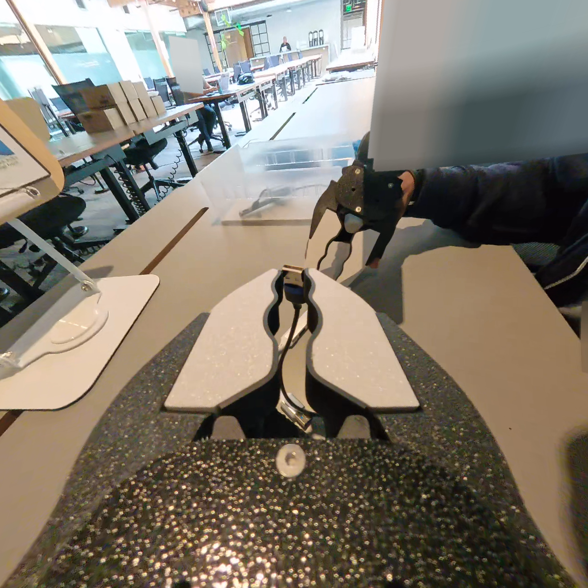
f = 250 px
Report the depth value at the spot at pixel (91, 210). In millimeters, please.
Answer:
2938 mm
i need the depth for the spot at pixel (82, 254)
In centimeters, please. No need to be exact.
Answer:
203 cm
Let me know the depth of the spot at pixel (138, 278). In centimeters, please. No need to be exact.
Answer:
43 cm
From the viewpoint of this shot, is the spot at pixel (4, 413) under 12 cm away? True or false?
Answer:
false
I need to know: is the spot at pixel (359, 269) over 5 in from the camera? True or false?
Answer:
true
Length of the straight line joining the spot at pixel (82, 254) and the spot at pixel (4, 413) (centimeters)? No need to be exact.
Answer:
230 cm
